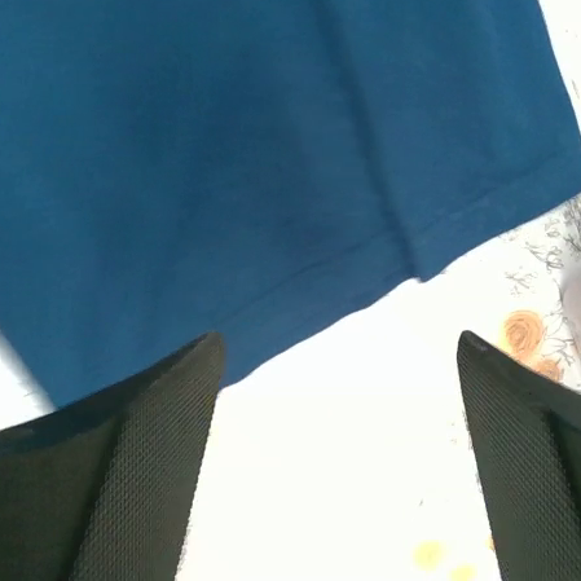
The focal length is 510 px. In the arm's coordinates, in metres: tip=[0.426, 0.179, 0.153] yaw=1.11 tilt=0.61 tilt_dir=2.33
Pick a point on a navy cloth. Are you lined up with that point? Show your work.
Navy cloth: pixel (183, 148)
Going straight down, the gripper lands at: (284, 240)
Offset right in the picture ≈ -0.048 m
Offset up in the picture ≈ 0.049 m
Picture right, in the arm's axes = (cos(yaw), sin(yaw)) = (cos(1.11), sin(1.11)) = (0.445, 0.896)
Picture up, in the arm's axes = (-sin(yaw), cos(yaw)) = (-0.896, 0.445)
Move = offset right × picture right + offset up × picture up = -0.048 × (0.445, 0.896) + 0.049 × (-0.896, 0.445) = (-0.065, -0.021) m
Target = tip + move = (0.426, 0.179) + (-0.065, -0.021) = (0.361, 0.158) m
Distance to move = √((-0.065)² + (-0.021)²) = 0.068 m
Lined up (within 0.02 m)? 0.068 ≥ 0.02, so no
